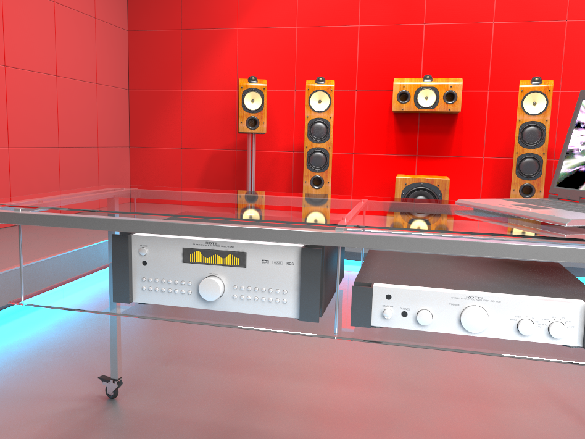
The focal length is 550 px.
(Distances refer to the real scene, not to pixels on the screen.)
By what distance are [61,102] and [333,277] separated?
3.36 m

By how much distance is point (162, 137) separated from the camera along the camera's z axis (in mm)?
4783

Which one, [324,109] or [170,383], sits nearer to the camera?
[170,383]

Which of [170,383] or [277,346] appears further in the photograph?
[277,346]

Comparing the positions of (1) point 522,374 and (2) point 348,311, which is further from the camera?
(1) point 522,374

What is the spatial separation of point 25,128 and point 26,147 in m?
0.13

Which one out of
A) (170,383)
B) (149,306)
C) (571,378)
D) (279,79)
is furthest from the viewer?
(279,79)

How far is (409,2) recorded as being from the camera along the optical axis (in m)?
4.19

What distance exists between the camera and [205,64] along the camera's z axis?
4614 millimetres

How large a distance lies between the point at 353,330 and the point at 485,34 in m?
3.70

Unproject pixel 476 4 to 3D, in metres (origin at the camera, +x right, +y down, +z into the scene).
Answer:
(1.37, -1.61, 4.09)

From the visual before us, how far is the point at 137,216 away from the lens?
409 cm

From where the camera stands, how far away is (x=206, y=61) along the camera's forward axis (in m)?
4.61

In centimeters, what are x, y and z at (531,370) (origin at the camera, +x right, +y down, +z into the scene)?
(90, 57, 208)

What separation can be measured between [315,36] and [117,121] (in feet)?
5.94

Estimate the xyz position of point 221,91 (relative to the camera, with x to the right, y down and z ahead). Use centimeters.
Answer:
(-60, -108, 461)

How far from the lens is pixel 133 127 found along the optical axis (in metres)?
4.83

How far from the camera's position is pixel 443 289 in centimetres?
100

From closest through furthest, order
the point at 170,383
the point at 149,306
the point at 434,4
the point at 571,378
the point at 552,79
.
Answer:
the point at 149,306 < the point at 170,383 < the point at 571,378 < the point at 552,79 < the point at 434,4

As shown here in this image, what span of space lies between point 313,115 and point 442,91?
0.97 metres

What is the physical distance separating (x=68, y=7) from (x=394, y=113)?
2546 mm

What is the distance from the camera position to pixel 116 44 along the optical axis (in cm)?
457

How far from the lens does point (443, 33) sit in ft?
13.7
